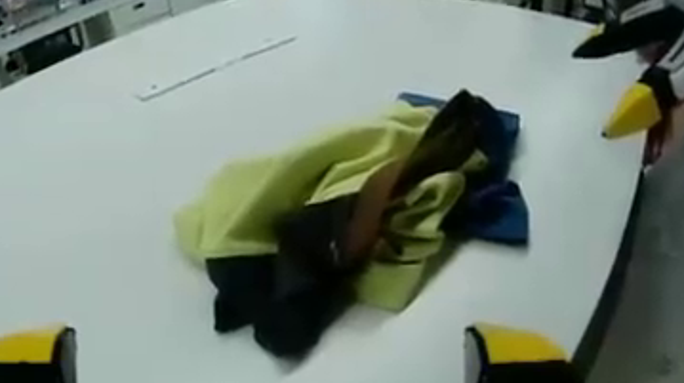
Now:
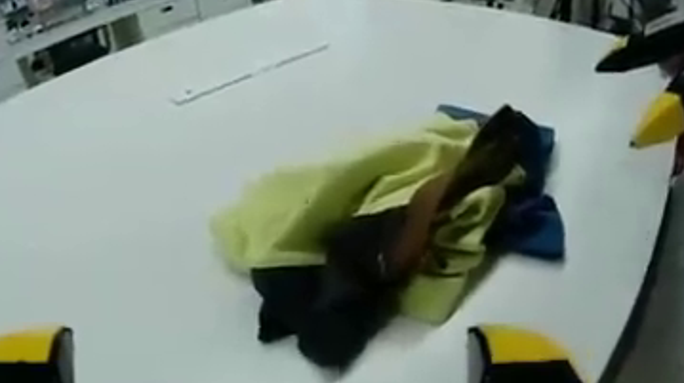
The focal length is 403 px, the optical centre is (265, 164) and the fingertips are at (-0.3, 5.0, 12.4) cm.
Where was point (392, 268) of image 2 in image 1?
[346, 257]
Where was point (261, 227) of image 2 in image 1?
[217, 217]
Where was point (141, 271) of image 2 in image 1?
[108, 266]
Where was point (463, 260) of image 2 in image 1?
[420, 247]
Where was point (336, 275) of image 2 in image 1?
[288, 264]
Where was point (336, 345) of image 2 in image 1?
[292, 334]
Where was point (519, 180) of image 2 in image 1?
[479, 165]
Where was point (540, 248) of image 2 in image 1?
[503, 234]
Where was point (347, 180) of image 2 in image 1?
[299, 168]
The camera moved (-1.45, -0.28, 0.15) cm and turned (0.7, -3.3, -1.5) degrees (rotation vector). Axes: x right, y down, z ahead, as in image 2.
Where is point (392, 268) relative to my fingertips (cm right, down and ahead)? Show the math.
Same point in image 1: (346, 257)
Lens distortion: too large to triangulate
Estimated depth ≈ 20.2 cm
Right of the camera ≈ 6.8 cm
Down from the camera ≈ 5.6 cm
Offset = (right, down, depth) − fingertips = (6.8, 5.6, 20.2) − (-0.3, 5.0, 12.4) = (7.1, 0.6, 7.8) cm
Is that point where the fingertips would close? no
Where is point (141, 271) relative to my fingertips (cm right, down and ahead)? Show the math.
Same point in image 1: (108, 266)
Lens distortion: too large to triangulate
Estimated depth ≈ 28.8 cm
Right of the camera ≈ -9.4 cm
Down from the camera ≈ 8.1 cm
Offset = (right, down, depth) − fingertips = (-9.4, 8.1, 28.8) − (-0.3, 5.0, 12.4) = (-9.1, 3.1, 16.4) cm
Is that point where the fingertips would close? no
